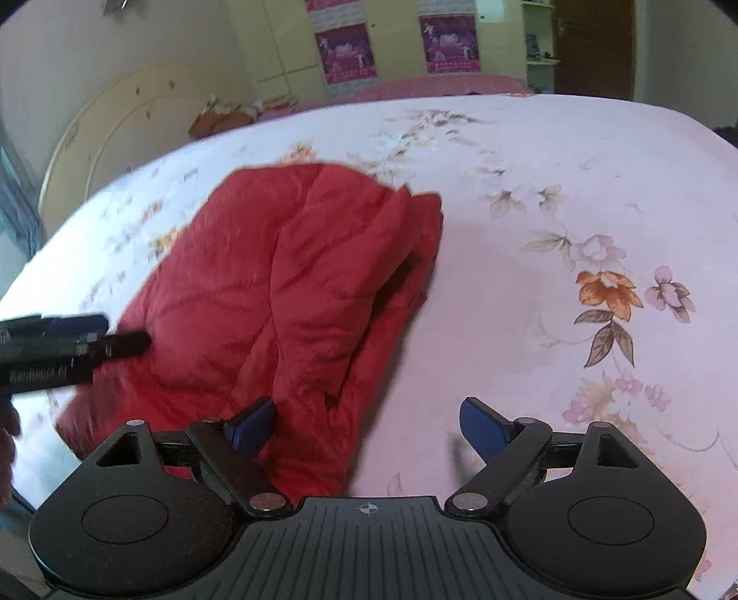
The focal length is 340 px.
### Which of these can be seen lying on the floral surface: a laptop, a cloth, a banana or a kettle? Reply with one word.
Cloth

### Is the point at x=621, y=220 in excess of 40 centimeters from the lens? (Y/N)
N

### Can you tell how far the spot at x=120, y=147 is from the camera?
113.8 centimeters, roughly.

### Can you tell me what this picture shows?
A bunched-up red cloth item lies on a pale flower-patterned surface in a room, with black gripper parts with blue tips in the foreground.

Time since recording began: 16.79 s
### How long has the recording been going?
16.79 seconds

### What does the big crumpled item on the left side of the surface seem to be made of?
It seems to be made of soft red fabric.

